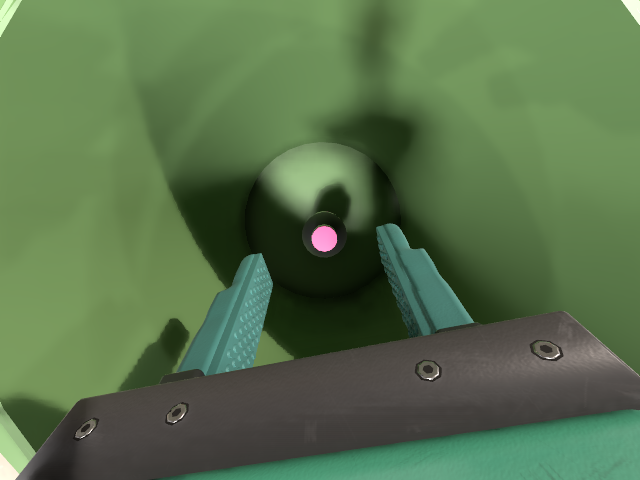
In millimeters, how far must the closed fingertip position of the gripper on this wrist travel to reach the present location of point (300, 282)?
332

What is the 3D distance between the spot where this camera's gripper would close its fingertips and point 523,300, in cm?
14.3

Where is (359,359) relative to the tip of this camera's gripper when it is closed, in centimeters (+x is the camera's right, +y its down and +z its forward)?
(0.7, 1.6, -9.1)

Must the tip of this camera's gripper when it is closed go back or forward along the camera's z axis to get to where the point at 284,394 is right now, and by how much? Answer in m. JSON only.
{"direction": "back", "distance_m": 0.094}

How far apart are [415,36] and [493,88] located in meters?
0.056

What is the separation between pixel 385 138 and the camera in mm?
351

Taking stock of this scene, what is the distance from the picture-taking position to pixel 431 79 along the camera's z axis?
0.209 metres

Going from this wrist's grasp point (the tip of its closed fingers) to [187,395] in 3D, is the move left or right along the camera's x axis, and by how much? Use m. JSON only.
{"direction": "left", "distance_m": 0.029}

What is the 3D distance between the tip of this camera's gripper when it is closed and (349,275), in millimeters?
330

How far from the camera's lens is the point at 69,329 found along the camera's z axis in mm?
162

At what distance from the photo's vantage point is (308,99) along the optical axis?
11.74 inches

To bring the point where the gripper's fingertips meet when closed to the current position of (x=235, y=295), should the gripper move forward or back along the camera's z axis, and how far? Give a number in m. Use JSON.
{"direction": "back", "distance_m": 0.034}

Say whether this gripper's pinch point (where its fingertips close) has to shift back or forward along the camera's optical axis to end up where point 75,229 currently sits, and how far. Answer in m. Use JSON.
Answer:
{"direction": "forward", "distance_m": 0.019}

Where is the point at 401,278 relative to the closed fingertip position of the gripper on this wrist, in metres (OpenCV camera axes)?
(0.027, 0.005, -0.049)

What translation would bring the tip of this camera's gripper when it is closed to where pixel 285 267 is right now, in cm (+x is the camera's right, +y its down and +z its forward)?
(-5.6, 3.5, 32.3)

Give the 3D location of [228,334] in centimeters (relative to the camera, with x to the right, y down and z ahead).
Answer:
(-3.1, 3.2, 10.0)

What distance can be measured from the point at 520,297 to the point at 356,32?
20.6cm

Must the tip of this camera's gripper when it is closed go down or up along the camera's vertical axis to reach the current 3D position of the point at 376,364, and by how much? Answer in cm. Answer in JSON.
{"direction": "down", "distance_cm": 1.6}

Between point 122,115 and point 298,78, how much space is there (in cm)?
14.1

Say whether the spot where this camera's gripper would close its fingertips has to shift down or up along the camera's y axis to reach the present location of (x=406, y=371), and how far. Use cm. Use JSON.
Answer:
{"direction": "down", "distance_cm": 1.6}
